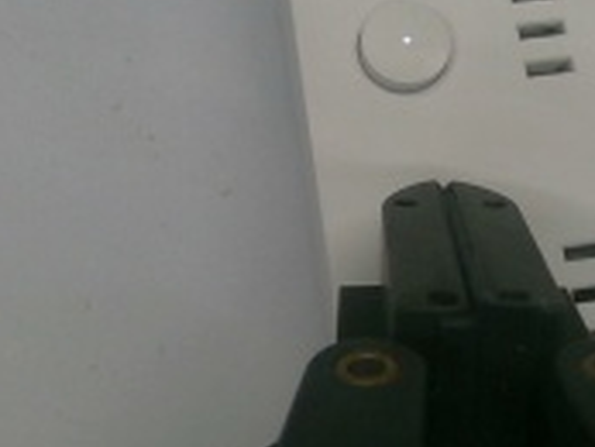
Prompt: depth of the point at (49, 434)
Response: 5.5 in

Prompt: Does the camera see the point at (135, 1) at a greater distance than the point at (297, 56)? Yes or no?
Response: Yes

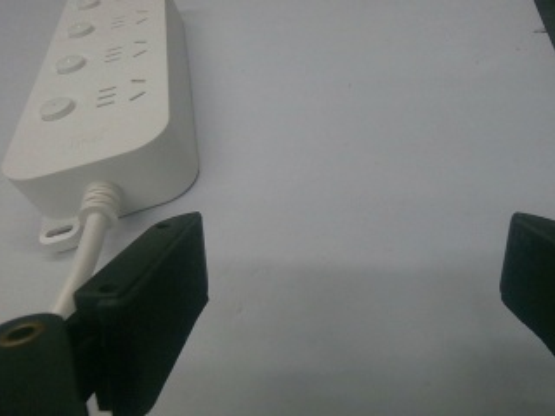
Prompt: depth of the point at (292, 184)
Response: 6.5 in

Prompt: Does the camera see the point at (47, 44) at a greater distance than the point at (241, 305)? Yes or no?
Response: Yes

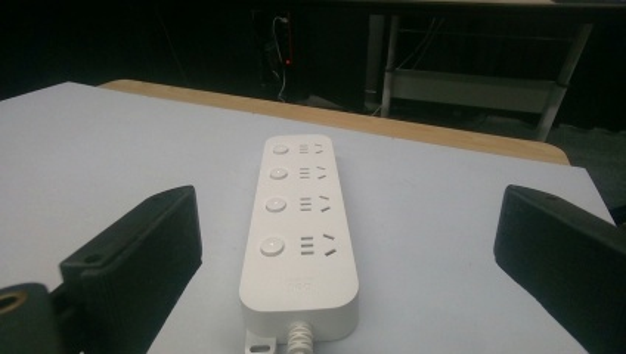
Prompt: depth of the point at (263, 168)
Response: 11.2 in

Prompt: Does the camera see the point at (561, 226) at a greater distance than the point at (34, 227)? Yes or no?
Response: No

